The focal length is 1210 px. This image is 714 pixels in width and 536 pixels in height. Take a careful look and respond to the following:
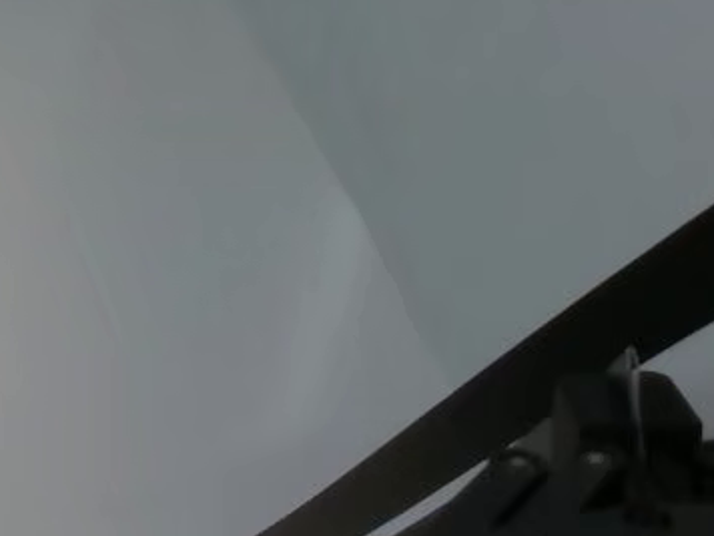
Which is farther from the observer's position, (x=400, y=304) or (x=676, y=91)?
(x=400, y=304)

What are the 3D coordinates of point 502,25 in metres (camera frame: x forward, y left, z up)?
(0.233, -0.028, 0.047)

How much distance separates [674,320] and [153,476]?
0.256 metres

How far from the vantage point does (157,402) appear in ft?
1.352

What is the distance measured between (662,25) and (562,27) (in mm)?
23

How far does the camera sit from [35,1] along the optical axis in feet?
1.523

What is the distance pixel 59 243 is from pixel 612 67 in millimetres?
314

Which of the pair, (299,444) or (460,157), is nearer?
(460,157)

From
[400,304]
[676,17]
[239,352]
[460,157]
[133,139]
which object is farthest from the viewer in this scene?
[133,139]

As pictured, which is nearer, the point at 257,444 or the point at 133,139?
the point at 257,444

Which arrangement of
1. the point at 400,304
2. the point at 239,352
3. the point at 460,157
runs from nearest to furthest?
the point at 460,157 < the point at 400,304 < the point at 239,352

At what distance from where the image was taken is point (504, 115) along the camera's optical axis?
23.6 cm

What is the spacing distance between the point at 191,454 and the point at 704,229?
0.231m

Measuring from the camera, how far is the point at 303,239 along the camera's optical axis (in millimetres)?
311

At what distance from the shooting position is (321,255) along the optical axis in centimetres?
30.4

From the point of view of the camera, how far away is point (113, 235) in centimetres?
42.6

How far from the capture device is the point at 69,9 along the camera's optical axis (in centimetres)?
43.2

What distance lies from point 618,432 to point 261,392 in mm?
195

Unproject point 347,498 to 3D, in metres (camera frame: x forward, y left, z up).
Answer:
(0.314, 0.002, -0.059)

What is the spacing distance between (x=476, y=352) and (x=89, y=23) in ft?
0.738

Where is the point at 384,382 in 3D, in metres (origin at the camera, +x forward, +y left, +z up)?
(0.289, -0.006, -0.027)

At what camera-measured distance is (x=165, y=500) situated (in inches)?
16.46

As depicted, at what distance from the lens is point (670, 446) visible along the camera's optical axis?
0.159m
